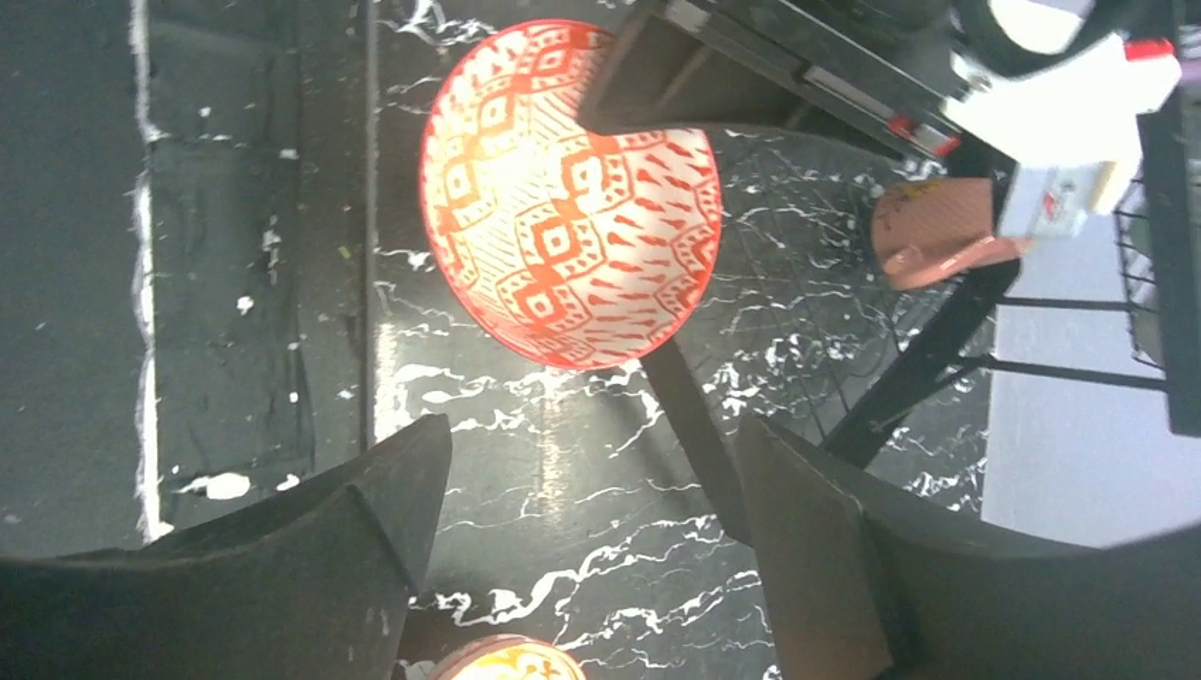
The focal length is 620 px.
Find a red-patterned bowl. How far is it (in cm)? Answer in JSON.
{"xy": [572, 216], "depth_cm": 25.4}
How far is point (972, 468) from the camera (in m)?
0.713
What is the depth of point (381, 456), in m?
0.110
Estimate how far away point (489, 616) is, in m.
0.384
